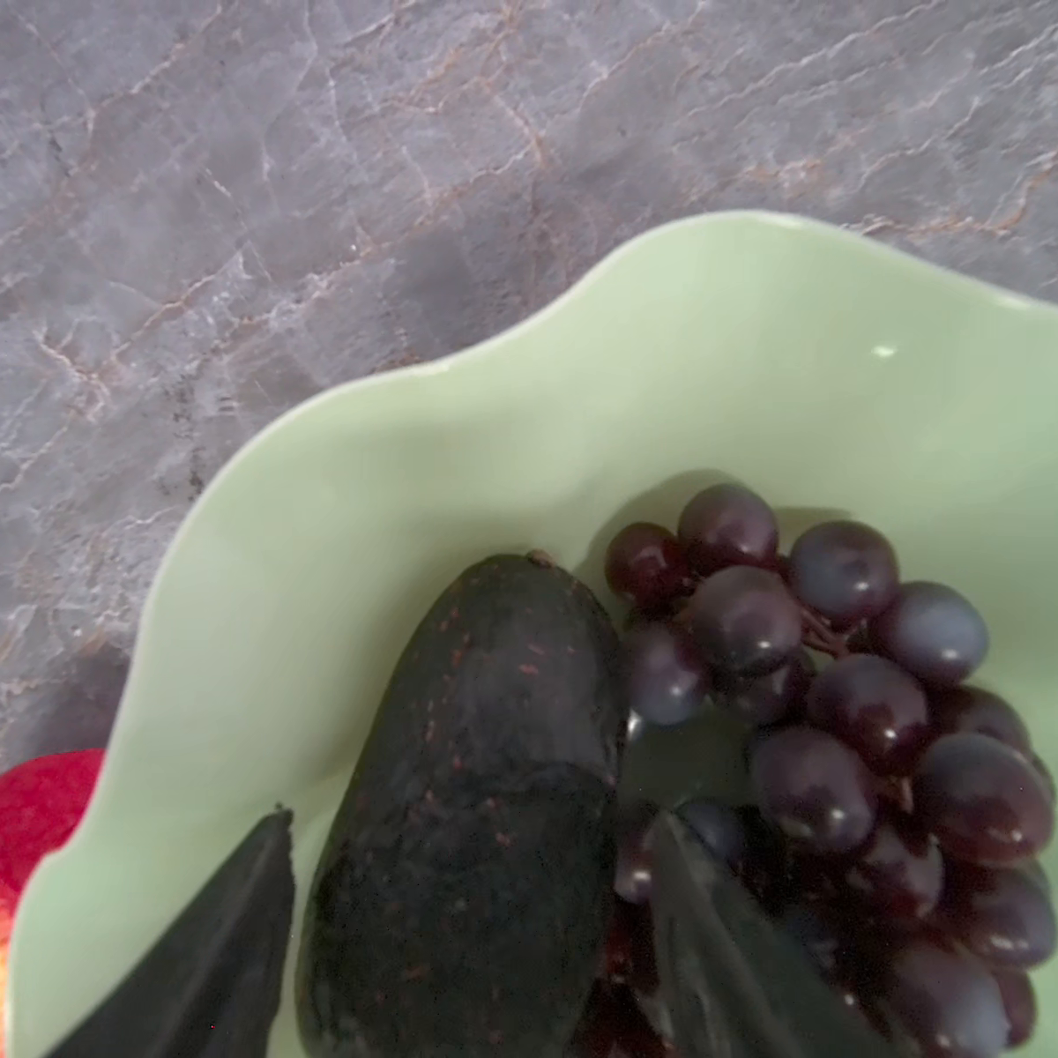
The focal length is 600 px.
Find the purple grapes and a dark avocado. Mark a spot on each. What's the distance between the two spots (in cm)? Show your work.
Purple grapes: pixel (879, 715), depth ≈ 10.0 cm
Dark avocado: pixel (476, 778), depth ≈ 9.0 cm
Offset across the image ≈ 6.8 cm
Depth offset = 10.0 − 9.0 = 1.0 cm
Total distance = √(offset across the image² + depth offset²) = √(6.8² + 1.0²) = 6.9 cm
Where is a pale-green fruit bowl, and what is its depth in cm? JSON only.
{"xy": [714, 367], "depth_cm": 9.4}
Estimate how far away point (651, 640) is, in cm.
11.1
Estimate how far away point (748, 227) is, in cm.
8.0
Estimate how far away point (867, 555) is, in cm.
10.7
